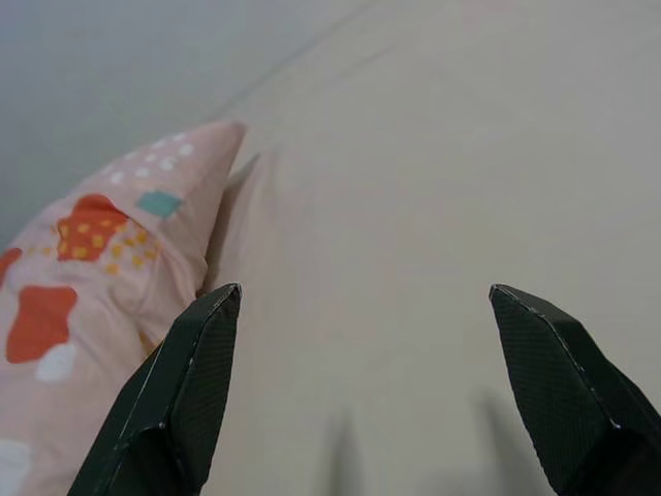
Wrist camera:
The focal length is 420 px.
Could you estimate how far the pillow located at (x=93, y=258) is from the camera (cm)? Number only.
33.9
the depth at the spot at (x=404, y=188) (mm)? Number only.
333
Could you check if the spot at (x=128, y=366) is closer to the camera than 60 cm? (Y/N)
Y
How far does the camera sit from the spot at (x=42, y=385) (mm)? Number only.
268
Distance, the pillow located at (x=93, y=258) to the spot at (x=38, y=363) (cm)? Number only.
9.2
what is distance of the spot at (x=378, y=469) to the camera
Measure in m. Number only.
0.210
